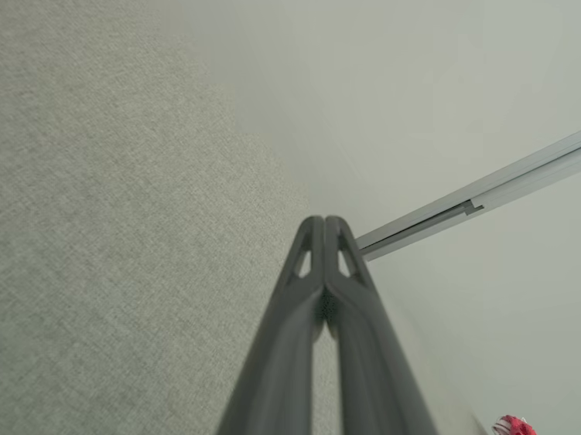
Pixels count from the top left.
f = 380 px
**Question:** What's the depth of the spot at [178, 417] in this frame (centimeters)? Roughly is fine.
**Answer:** 19

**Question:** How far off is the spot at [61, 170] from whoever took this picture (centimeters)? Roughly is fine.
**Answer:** 20

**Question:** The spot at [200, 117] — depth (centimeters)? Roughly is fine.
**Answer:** 32

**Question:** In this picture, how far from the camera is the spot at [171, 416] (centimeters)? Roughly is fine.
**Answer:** 18

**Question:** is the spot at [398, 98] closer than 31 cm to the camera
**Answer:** No.

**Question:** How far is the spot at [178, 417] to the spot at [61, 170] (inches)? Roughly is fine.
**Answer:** 5

